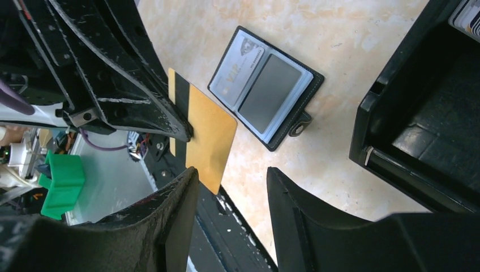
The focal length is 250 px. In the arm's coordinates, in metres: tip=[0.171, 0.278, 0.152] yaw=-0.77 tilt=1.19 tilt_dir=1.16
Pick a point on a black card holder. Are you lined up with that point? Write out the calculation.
Black card holder: at (297, 121)
Spot straight below the gripper: (324, 176)
Error right in the image ≈ -0.025 m
Error up in the image ≈ 0.062 m
Image right, in the arm's axes = (cos(yaw), sin(yaw)) = (cos(-0.77), sin(-0.77)) = (0.718, -0.696)
Image up, in the arm's axes = (-sin(yaw), cos(yaw)) = (0.696, 0.718)
Move = error right × image right + error up × image up = -0.025 × (0.718, -0.696) + 0.062 × (0.696, 0.718) = (0.025, 0.062) m
New position = tip + move = (0.171, 0.278) + (0.025, 0.062) = (0.196, 0.340) m
Distance to move = √(0.025² + 0.062²) = 0.067 m
Lined up (within 0.02 m)? 0.067 ≥ 0.02, so no
